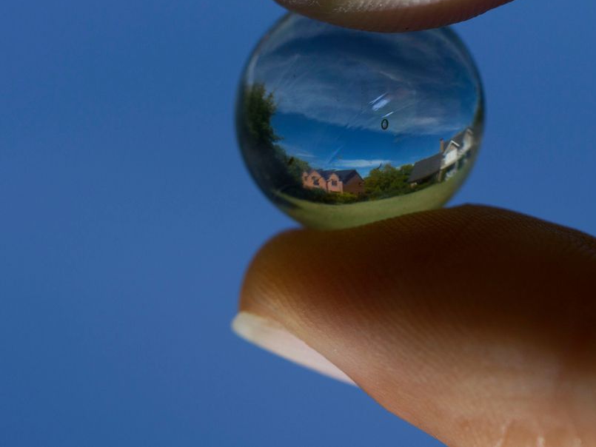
The transparent glass sphere has a depth from the camera of 8.1 cm.
A gripper closing on the transparent glass sphere needs an opening of about 1.6 cm.
